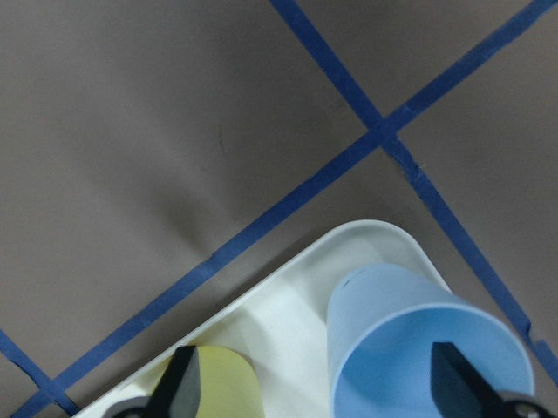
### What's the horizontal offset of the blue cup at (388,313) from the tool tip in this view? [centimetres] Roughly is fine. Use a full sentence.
The left/right gap between the gripper fingers and the blue cup at (388,313) measures 3 centimetres right.

